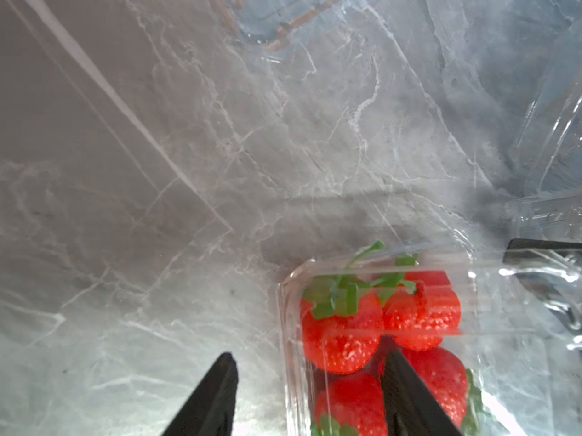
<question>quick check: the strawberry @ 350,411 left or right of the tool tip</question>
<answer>right</answer>
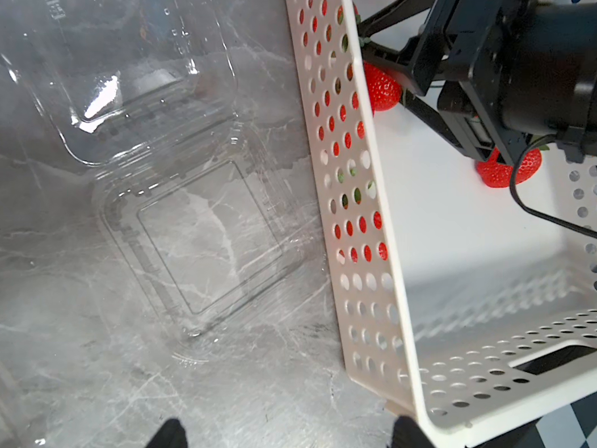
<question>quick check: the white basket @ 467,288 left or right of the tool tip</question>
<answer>right</answer>
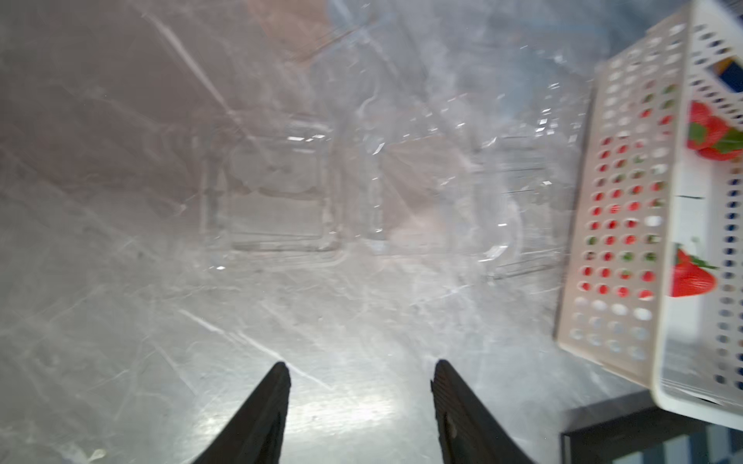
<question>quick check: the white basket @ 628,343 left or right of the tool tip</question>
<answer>right</answer>
